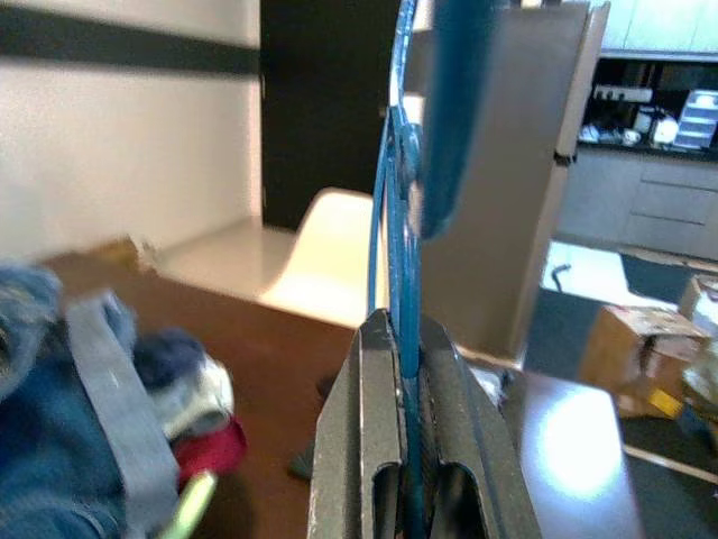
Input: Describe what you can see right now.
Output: A gripper holds something thin and blue over a brown table with a pile of clothes on the left, with a white chair, cardboard boxes and a kitchen area in the background.
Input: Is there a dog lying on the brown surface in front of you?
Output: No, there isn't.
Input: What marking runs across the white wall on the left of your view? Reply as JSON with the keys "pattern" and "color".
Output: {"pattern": "horizontal stripe", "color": "dark grey"}
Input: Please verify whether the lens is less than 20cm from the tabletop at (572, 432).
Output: Nope
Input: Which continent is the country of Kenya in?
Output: Africa
